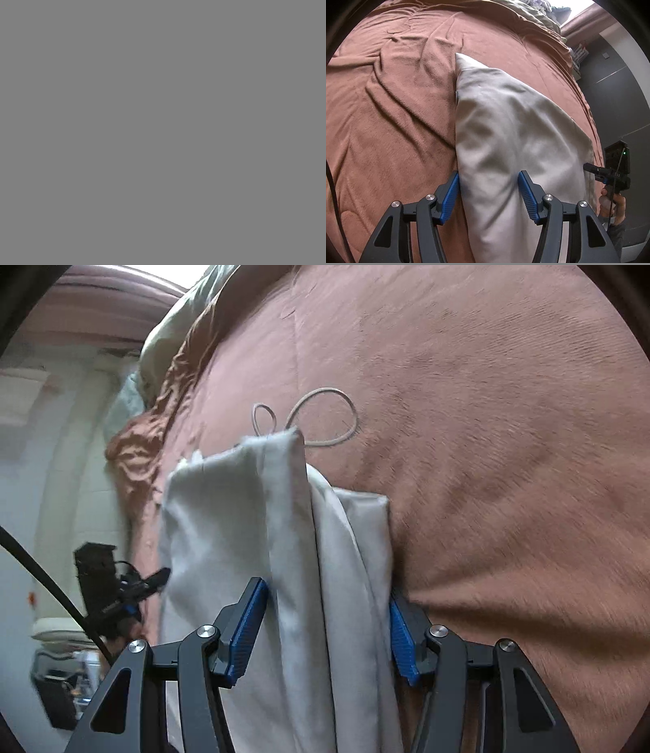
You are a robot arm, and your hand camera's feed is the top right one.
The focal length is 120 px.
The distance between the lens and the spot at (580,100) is 17.4 inches.
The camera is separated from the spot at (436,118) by 5.0 inches.
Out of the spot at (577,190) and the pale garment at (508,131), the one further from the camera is the spot at (577,190).
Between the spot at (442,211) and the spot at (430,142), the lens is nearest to the spot at (442,211).
